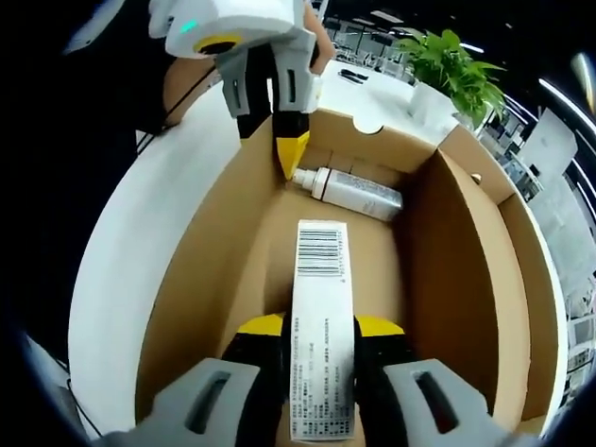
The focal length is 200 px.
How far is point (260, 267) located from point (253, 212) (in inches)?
1.78

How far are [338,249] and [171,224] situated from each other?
16.6cm

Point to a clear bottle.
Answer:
(349, 190)

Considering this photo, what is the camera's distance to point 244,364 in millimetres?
56

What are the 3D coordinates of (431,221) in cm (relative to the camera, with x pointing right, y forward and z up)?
(11.8, 14.9, 0.2)

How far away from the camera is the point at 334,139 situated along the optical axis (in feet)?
0.572

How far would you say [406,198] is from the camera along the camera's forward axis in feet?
0.639

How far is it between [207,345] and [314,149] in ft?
0.615

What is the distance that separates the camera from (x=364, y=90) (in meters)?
0.571

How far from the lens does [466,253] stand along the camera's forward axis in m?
0.098

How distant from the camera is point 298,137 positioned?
147 mm

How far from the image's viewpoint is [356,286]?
0.514 ft

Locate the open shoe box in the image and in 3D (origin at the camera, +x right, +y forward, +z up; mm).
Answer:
[208, 270], at (-47, 94, -24)

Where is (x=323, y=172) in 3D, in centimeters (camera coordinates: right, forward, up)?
(2.5, 19.4, 5.1)

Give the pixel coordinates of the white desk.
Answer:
(137,250)

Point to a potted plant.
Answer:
(458,67)

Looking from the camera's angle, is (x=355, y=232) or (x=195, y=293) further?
(x=355, y=232)

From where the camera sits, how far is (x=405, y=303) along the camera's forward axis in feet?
0.491

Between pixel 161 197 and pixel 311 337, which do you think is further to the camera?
pixel 161 197

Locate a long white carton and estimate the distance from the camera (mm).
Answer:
(321, 346), 75 mm

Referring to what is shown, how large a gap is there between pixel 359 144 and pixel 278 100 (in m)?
0.086

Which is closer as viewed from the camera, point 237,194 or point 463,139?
point 237,194
